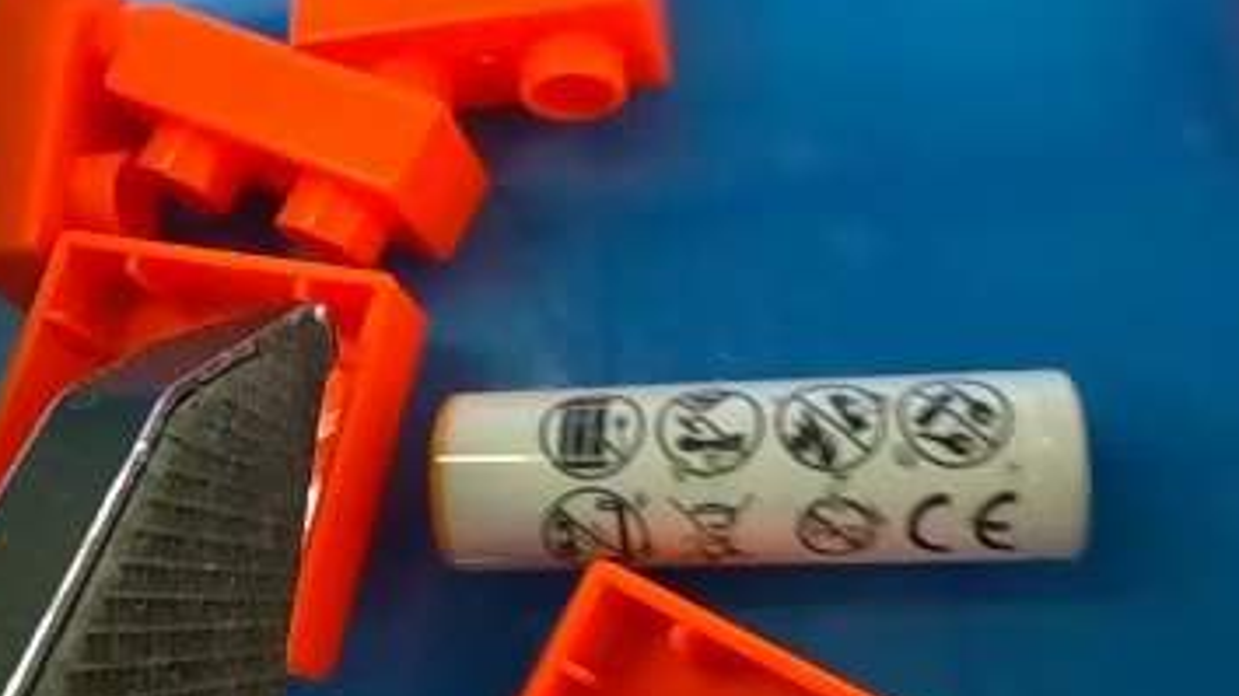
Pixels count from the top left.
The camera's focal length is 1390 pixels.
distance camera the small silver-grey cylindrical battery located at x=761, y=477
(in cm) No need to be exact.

Around 11 centimeters.

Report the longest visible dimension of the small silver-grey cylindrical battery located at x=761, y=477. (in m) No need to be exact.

0.05 meters or so.

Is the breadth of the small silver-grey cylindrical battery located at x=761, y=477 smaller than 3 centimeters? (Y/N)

Y.

